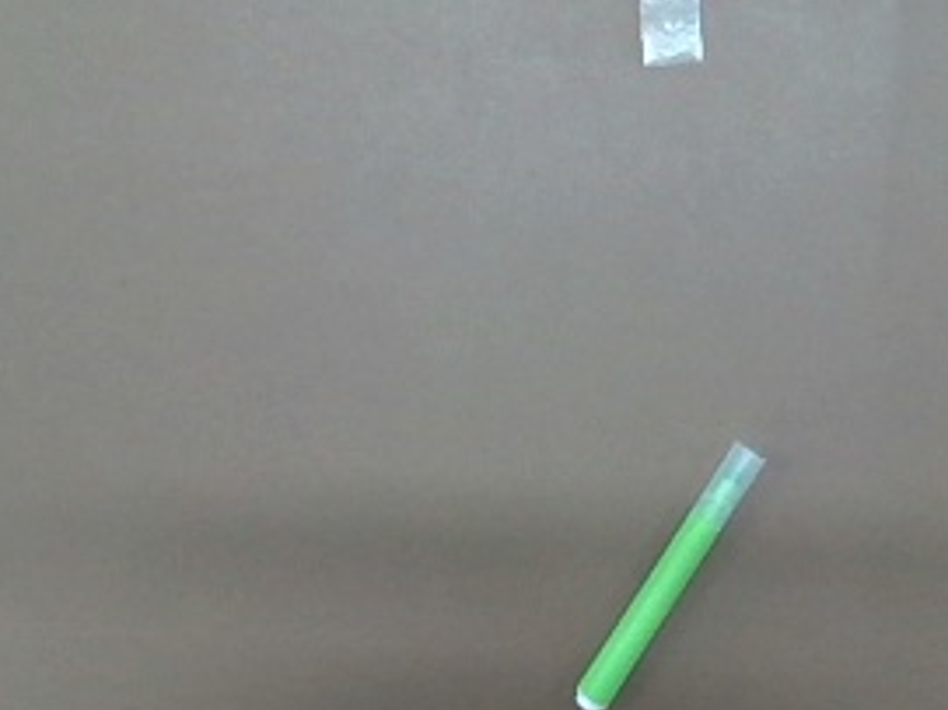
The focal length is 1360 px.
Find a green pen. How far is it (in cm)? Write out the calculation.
Location: (631, 638)
Edges: (585, 707), (751, 452)
Size in pixels = √((751 - 585)² + (707 - 452)²) = 304 px
Real size ≈ 12.9 cm
Depth = focal length · real size / size in pixels = 1360 · 12.9 / 304 = 57.7 cm
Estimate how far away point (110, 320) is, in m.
0.574
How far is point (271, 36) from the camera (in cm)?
55.5
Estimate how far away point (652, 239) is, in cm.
55.9
